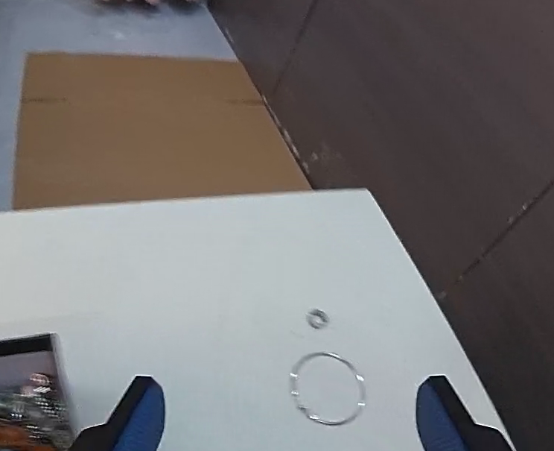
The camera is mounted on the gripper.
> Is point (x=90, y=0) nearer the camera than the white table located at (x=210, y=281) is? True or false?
false
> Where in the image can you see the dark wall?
(x=545, y=5)
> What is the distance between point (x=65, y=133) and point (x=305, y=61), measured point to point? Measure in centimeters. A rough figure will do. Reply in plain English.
Straight line: 60 cm.
